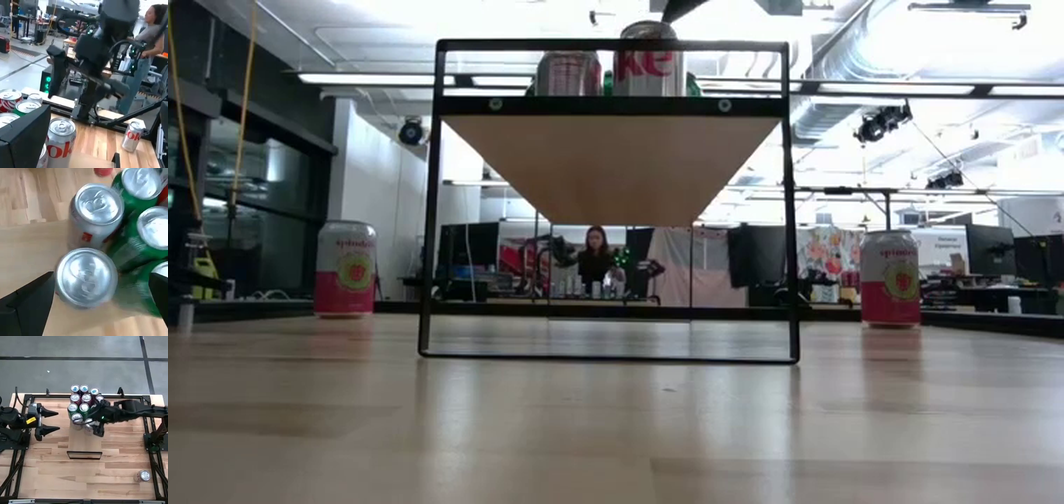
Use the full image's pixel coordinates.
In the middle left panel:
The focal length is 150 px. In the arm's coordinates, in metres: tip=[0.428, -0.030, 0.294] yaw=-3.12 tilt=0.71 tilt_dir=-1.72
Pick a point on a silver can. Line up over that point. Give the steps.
Silver can: at (86, 277)
Going straight down, the gripper lands at: (97, 284)
Gap right in the picture: about -0.010 m
Gap up in the picture: about 0.006 m
Picture right, in the arm's axes = (cos(yaw), sin(yaw)) = (cos(-3.12), sin(-3.12)) = (-1.000, -0.022)
Picture up, in the arm's axes = (-sin(yaw), cos(yaw)) = (0.022, -1.000)
Move = gap right * picture right + gap up * picture up = -0.010 * (-1.000, -0.022) + 0.006 * (0.022, -1.000) = (0.010, -0.006) m
New position = tip + move = (0.428, -0.030) + (0.010, -0.006) = (0.438, -0.036) m
Distance to move = sqrt(0.010^2 + (-0.006)^2) = 0.012 m
Already lined up (within 0.02 m)? 0.012 < 0.02, so yes
